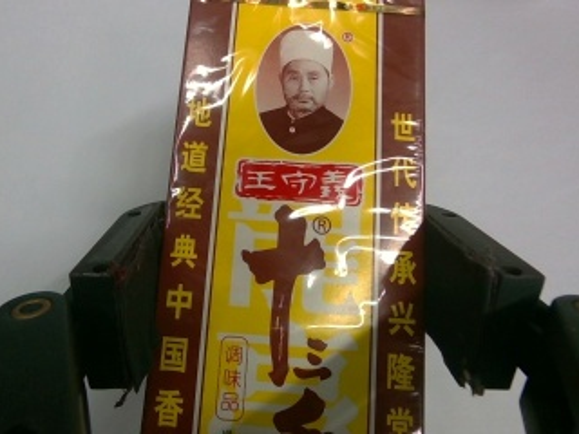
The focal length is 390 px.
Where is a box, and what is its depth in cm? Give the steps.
Pixel: (301, 181)
Edges: (167, 217), (420, 217)
Size in the image = 420 - 167 = 253 px
True size ≈ 5.1 cm
Distance = focal length × true size / size in the image = 390 × 5.1 / 253 = 7.9 cm
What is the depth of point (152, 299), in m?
0.075
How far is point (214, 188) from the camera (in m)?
0.079
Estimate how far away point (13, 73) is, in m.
0.166
